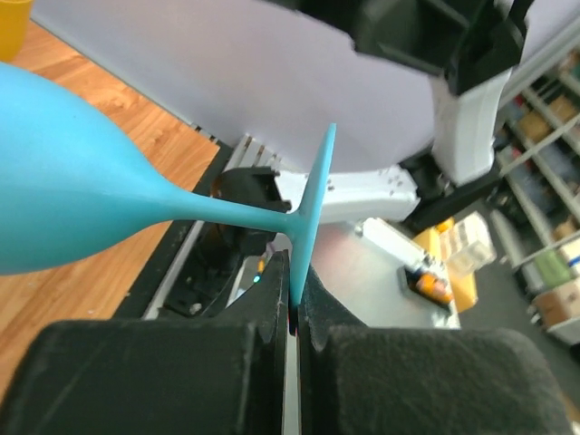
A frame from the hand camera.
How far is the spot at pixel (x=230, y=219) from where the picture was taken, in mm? Its depth is about 125 millimetres.
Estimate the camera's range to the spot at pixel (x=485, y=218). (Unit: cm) Close to 414.8 centimetres.
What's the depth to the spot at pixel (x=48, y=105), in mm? The depth is 105 millimetres.
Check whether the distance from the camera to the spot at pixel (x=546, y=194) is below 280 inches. yes
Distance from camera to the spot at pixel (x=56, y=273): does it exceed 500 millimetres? no
